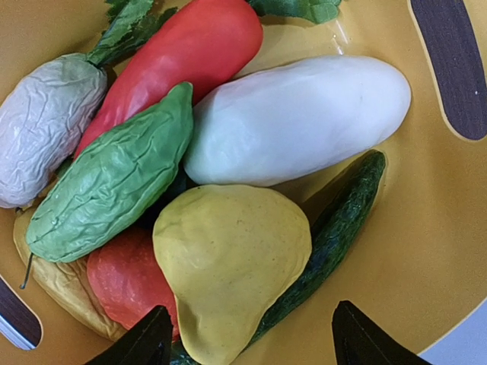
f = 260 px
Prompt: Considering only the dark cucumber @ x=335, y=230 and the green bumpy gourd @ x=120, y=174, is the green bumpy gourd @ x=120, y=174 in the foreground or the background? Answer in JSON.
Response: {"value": "the foreground"}

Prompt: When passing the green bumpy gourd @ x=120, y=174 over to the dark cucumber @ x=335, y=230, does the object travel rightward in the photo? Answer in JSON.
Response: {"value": "yes"}

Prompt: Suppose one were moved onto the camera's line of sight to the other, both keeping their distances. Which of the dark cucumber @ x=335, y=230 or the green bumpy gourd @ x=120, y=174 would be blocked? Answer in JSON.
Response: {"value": "the dark cucumber"}

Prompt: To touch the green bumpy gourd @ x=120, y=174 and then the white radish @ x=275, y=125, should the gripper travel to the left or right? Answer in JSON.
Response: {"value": "right"}

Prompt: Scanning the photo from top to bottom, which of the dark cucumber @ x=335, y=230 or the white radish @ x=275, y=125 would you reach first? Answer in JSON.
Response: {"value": "the white radish"}

